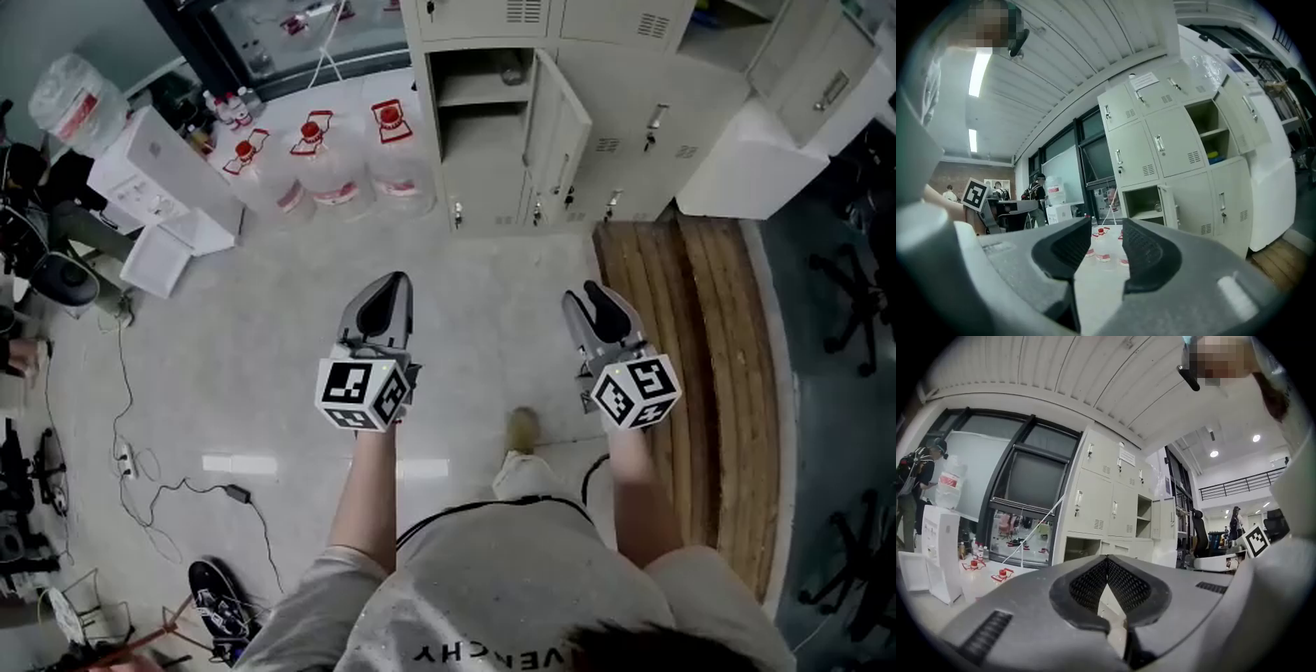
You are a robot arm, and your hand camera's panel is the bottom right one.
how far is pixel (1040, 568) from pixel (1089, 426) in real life 2.18 metres
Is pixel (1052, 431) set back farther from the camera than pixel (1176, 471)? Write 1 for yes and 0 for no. 0
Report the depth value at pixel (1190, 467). 4.49 metres
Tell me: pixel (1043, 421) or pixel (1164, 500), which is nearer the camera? Pixel (1164, 500)
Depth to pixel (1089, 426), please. 1.36 metres
